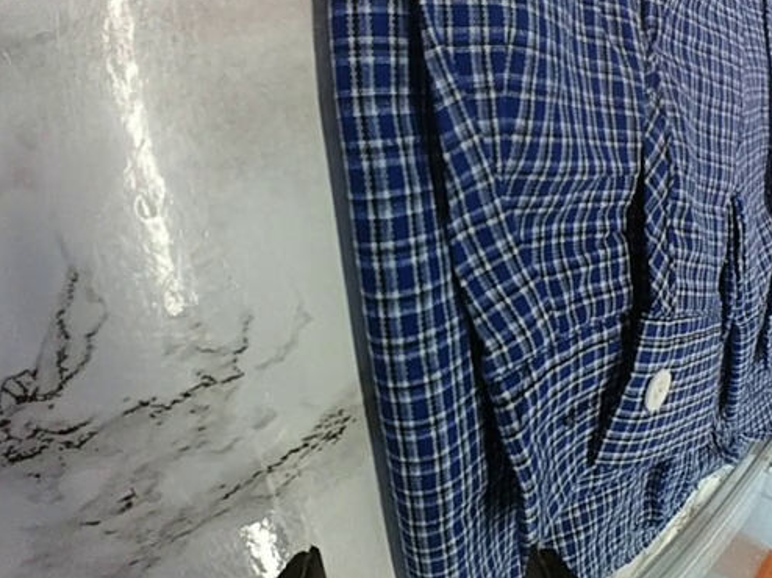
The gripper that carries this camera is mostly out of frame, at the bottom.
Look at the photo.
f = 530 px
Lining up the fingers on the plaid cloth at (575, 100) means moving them 0.035 meters to the right and 0.083 meters up.
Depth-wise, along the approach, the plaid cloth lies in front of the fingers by 0.059 meters.
